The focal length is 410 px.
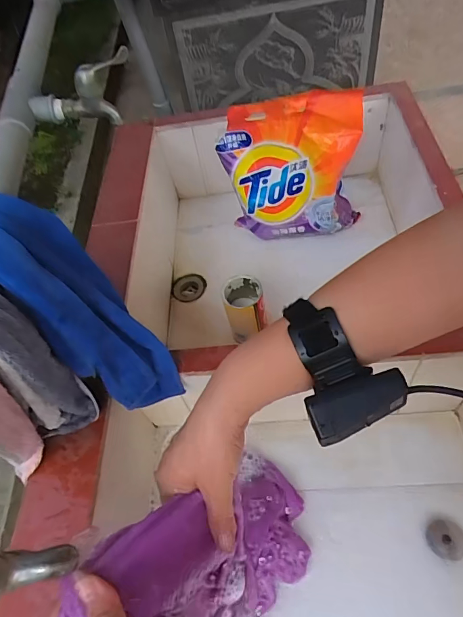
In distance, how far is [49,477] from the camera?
1.507 feet

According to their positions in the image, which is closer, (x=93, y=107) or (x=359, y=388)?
(x=359, y=388)

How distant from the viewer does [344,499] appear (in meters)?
0.554

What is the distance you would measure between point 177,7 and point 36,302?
25.68 inches

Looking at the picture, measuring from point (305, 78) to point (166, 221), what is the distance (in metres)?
0.414

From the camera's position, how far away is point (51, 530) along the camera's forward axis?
44.0 cm

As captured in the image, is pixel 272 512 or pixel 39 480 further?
pixel 272 512

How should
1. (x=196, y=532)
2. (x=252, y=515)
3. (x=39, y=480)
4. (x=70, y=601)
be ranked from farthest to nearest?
1. (x=252, y=515)
2. (x=39, y=480)
3. (x=196, y=532)
4. (x=70, y=601)

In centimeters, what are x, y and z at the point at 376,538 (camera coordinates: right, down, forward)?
(18.4, 29.4, 52.5)

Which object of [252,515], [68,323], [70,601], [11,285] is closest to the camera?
[70,601]

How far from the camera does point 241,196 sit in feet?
2.525

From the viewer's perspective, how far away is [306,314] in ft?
0.982

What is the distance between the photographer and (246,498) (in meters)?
0.534

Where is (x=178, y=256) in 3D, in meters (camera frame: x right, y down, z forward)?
(-0.111, -0.108, 0.860)

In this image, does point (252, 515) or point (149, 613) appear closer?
point (149, 613)

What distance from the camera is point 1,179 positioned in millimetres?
448

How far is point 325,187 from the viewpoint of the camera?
73.1 centimetres

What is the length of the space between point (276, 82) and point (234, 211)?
27.2 cm

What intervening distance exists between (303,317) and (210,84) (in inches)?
28.69

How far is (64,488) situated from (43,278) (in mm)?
241

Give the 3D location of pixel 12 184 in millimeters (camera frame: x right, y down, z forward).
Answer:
(-243, -138, 456)

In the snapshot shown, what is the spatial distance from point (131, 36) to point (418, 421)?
2.788ft

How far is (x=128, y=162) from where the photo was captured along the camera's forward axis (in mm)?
762
